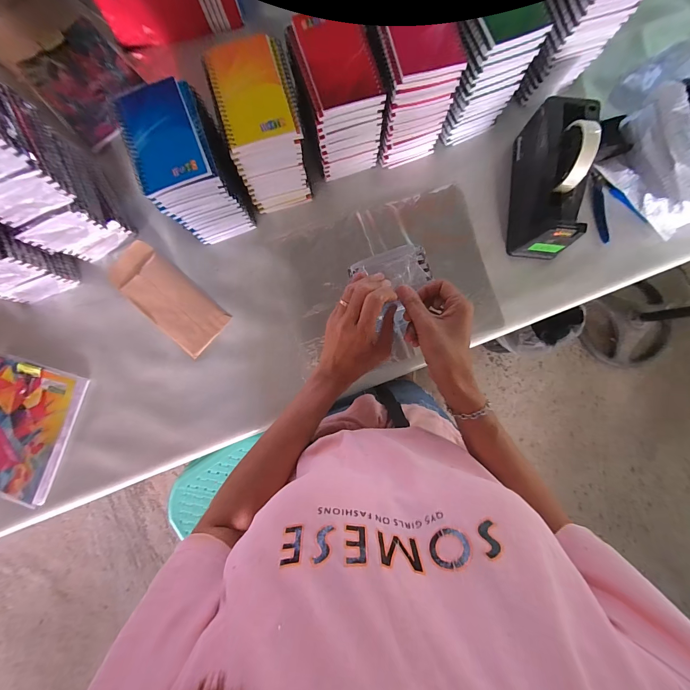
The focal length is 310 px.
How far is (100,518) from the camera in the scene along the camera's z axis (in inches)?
45.94

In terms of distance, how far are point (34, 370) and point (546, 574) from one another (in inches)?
26.09

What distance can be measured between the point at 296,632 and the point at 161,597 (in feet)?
0.459

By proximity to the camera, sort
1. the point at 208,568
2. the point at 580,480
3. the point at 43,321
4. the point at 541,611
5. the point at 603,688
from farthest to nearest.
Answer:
the point at 580,480, the point at 43,321, the point at 208,568, the point at 541,611, the point at 603,688

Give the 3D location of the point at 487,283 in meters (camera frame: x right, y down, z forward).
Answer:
(0.232, -0.101, 0.499)

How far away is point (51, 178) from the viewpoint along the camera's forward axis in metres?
0.352

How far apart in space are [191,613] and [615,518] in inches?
61.32

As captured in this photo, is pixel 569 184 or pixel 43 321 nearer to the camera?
pixel 569 184

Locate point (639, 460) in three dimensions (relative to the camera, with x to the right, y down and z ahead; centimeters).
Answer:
(116.0, 45.5, 120.8)

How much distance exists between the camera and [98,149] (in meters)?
0.478

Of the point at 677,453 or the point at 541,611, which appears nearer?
the point at 541,611

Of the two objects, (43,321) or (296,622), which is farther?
(43,321)

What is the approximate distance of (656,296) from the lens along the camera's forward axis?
1235 millimetres

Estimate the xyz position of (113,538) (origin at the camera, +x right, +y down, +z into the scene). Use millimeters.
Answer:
(-890, 743, 1177)

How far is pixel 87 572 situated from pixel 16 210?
1.426 m

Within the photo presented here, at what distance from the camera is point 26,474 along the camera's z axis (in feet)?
1.509

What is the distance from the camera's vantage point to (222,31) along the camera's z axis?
50.2 cm

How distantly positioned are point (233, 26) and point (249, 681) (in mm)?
782

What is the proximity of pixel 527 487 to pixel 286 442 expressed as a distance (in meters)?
0.259

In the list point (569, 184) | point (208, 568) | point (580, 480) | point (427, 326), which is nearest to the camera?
point (208, 568)

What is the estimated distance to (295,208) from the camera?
1.640ft

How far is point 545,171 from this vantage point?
43.0 cm

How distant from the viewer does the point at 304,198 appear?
0.500 m
